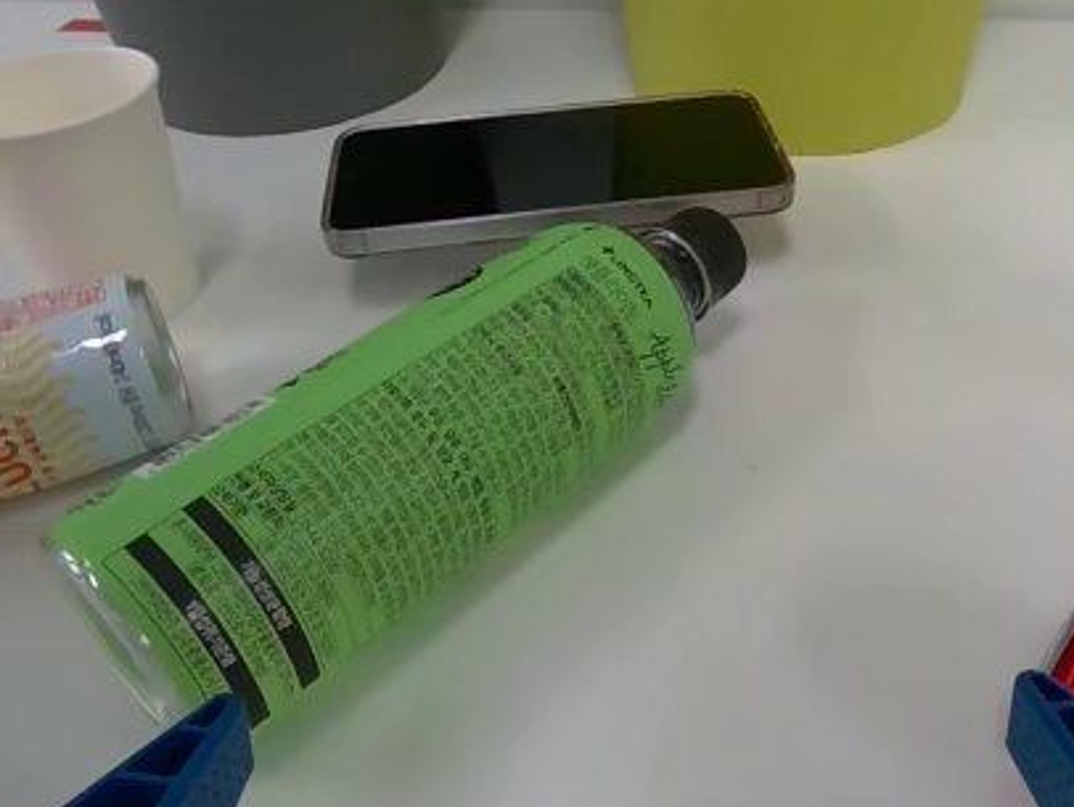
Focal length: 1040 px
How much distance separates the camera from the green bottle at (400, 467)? 0.230 m.
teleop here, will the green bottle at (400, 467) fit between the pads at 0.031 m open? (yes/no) No.
